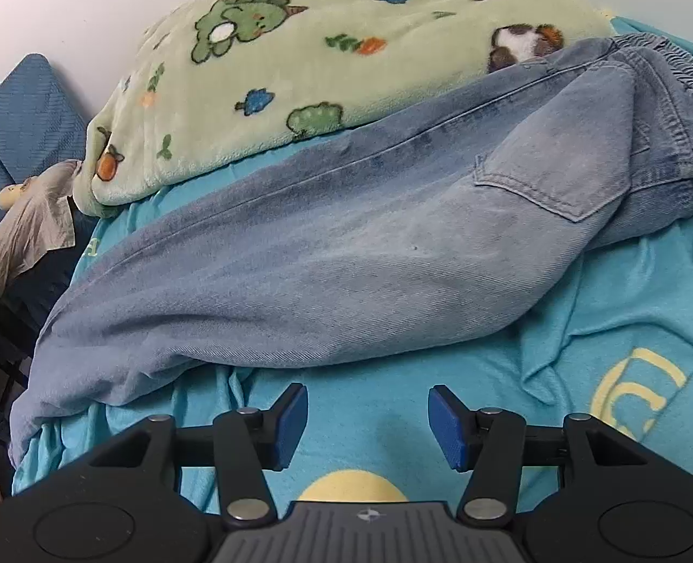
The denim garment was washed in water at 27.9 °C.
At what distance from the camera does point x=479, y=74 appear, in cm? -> 38.8 cm
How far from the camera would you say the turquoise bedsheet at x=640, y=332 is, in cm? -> 17.0 cm
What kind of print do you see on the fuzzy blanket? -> Cartoon dinosaur-like creatures, carrots and sprigs
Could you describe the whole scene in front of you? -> A pair of faded blue jeans is stretched across a turquoise sheet with yellow markings, and a pale green blanket with a cartoon print lies behind it. My open black gripper with blue-tipped fingers is at the bottom of the view. Off to the left are a beige cloth and something blue and padded-looking.
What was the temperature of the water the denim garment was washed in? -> The water was at 27.9 °C.
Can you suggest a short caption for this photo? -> Jeans laid out on a bed
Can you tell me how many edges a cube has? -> Twelve edges
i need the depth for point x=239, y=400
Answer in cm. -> 24.1 cm
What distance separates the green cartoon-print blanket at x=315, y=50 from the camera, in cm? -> 47.8 cm
